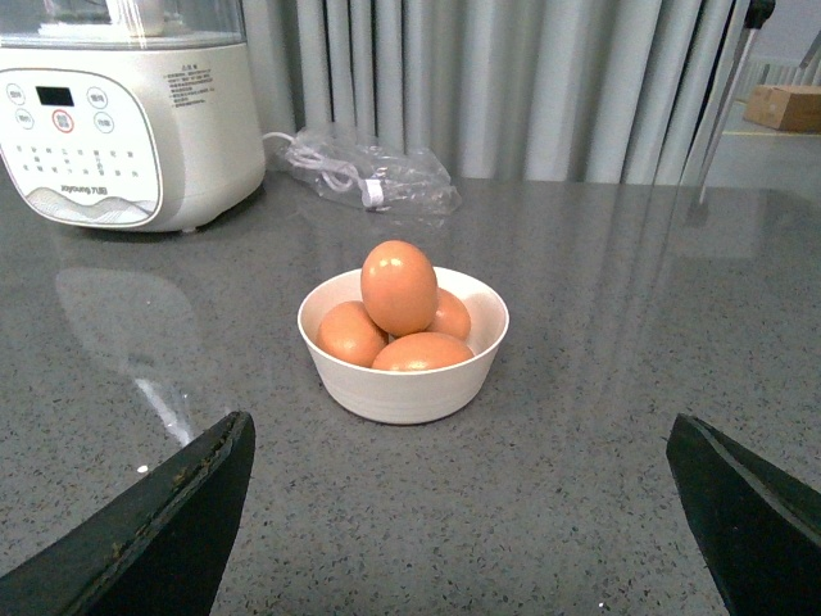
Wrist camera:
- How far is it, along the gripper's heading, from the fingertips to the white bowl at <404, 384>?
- 12.4cm
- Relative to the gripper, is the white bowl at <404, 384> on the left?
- yes
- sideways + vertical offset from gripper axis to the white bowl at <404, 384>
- left: 1.2cm; down: 8.5cm
